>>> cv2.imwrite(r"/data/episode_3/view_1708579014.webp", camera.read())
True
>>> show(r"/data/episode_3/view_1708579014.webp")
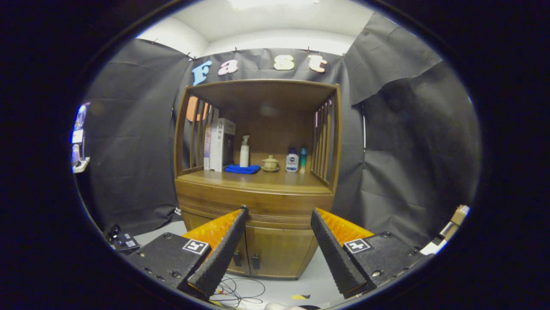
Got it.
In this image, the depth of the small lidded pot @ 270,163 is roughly 27.5 inches.
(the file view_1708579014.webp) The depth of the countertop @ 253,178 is 21.3 inches.
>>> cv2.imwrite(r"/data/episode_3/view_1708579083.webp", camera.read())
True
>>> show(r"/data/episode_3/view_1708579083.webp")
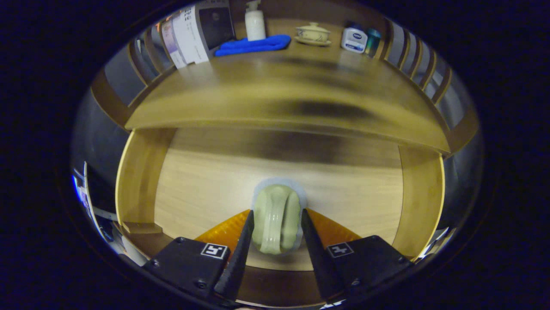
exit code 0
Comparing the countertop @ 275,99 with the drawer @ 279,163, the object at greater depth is the drawer.
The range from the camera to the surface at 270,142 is 9.3 inches.
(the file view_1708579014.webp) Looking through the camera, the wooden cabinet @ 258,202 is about 16.1 inches away.
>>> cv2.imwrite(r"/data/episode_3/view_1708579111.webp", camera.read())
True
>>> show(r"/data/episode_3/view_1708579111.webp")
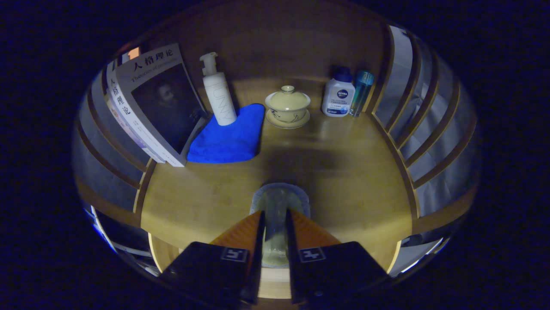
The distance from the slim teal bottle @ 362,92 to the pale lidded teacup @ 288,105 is 7.1 inches.
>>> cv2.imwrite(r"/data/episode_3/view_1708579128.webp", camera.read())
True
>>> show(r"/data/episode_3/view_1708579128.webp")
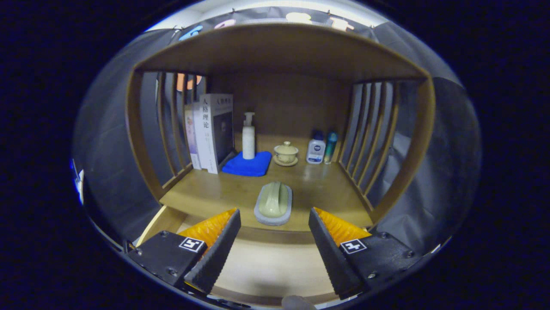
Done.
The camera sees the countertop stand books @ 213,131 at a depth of 14.4 inches.
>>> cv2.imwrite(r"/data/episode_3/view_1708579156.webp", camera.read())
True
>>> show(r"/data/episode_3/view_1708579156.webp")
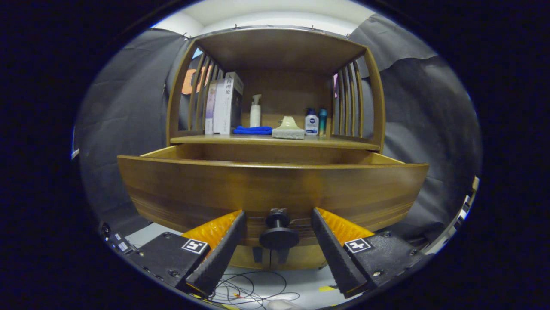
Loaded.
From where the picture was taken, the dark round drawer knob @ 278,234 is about 4.3 inches away.
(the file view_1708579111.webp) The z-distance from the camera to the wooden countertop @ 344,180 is 8.5 inches.
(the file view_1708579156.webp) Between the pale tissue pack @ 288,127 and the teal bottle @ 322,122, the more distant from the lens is the teal bottle.
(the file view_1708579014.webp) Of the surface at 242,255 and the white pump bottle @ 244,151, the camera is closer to the surface at 242,255.
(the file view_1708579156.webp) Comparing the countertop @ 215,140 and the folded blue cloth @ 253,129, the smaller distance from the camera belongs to the countertop.
